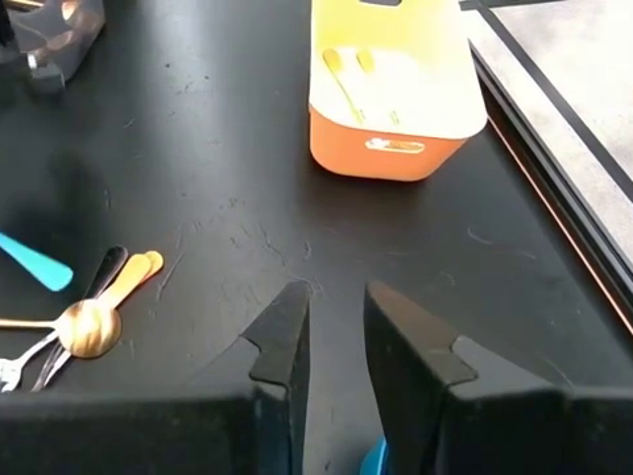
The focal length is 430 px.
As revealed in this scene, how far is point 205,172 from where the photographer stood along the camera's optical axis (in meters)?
0.394

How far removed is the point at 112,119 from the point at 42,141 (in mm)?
66

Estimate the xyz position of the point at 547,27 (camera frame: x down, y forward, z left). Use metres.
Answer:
(-0.945, 1.968, -1.037)

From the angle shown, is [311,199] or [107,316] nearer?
[107,316]

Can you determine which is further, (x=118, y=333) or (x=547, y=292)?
(x=547, y=292)

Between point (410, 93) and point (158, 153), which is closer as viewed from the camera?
point (158, 153)

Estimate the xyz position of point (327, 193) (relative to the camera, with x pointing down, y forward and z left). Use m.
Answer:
(-0.041, 0.404, -0.010)

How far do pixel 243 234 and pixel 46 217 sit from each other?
16.6 centimetres

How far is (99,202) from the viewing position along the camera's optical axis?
362mm

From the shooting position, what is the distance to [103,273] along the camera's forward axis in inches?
12.99

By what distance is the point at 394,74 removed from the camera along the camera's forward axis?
1.597ft

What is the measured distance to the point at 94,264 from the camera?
33.5 cm

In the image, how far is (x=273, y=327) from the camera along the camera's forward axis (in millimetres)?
79

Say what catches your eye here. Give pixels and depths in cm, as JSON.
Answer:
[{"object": "orange-handled utensil", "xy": [133, 275], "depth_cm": 33.0}, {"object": "gold spoon", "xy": [86, 327], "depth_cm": 29.9}]

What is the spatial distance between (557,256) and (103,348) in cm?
39.8

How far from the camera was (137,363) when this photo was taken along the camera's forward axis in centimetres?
30.5

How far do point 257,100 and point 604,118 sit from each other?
69.04 inches

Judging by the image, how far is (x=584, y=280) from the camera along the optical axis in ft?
1.318
